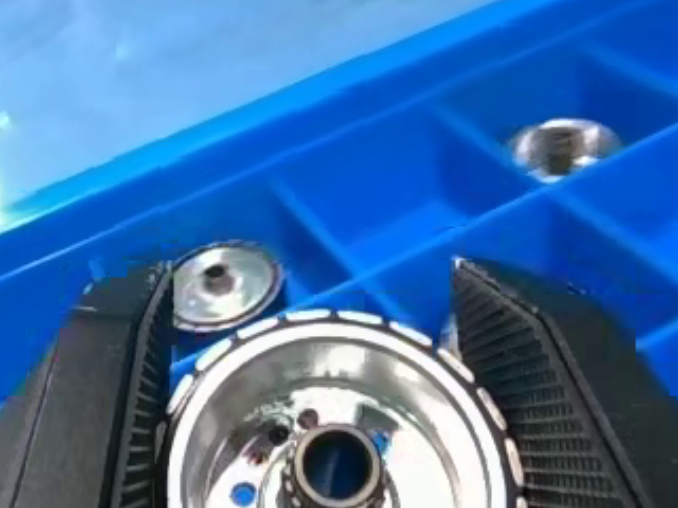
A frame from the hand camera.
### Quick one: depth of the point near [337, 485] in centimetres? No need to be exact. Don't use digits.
eight centimetres

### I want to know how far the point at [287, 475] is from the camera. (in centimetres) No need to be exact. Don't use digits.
eight centimetres

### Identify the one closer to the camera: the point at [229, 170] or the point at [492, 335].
the point at [492, 335]

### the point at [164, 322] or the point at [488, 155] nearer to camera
the point at [164, 322]

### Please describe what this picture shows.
Two black ribbed gripper fingers are positioned on either side of a round, shiny metal part above a blue compartmented tray that holds other metal parts.

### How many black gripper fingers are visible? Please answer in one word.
Two

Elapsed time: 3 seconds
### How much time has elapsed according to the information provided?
The elapsed time is 3 seconds.

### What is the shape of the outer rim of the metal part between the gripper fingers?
The outer rim of the metal part is circular.

